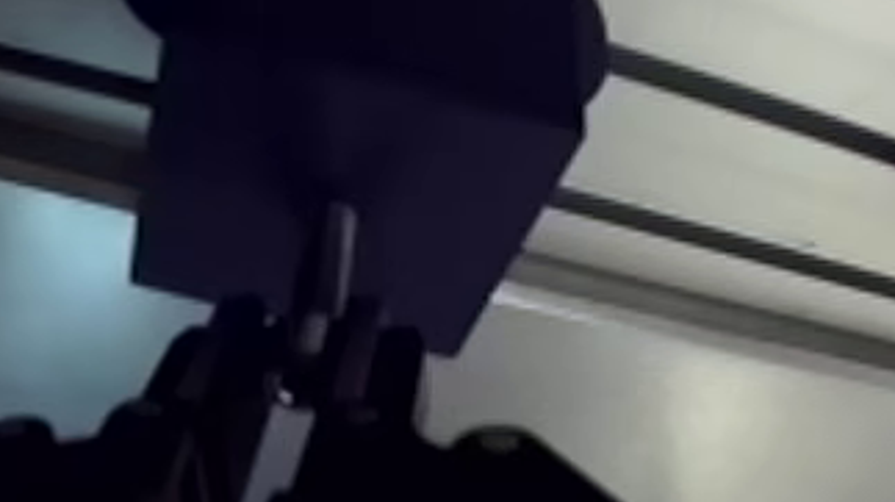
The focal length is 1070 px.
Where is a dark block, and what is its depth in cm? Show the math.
Location: (372, 12)
Edge pixels: (163, 45), (580, 139)
Size in pixels = √((580 − 163)² + (139 − 45)²) = 427 px
Physical size ≈ 7.4 cm
Depth = focal length × physical size ÷ size in pixels = 1070 × 7.4 ÷ 427 = 18.5 cm
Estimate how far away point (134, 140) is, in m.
0.284
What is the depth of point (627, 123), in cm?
27.8
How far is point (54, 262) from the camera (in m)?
0.300
